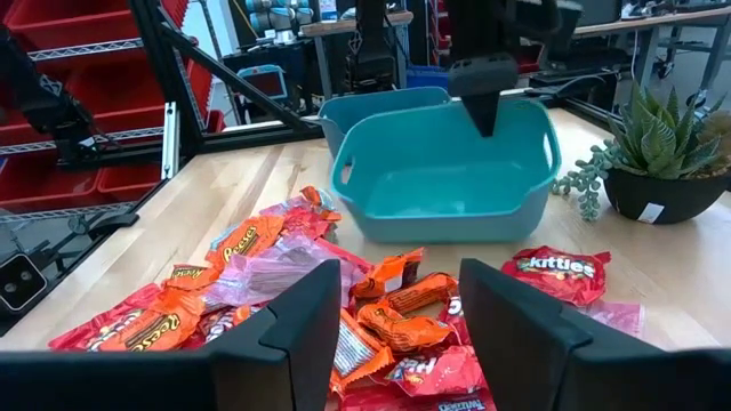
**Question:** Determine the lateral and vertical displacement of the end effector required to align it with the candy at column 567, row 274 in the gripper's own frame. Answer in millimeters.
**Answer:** Right: 140 millimetres, down: 89 millimetres

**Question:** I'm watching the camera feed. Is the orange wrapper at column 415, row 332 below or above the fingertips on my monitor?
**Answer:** Below

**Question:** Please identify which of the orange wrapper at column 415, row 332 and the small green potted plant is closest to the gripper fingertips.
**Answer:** The orange wrapper

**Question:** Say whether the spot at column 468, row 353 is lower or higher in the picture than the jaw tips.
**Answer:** Lower

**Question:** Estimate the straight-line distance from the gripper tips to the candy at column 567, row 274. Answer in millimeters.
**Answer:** Roughly 223 millimetres

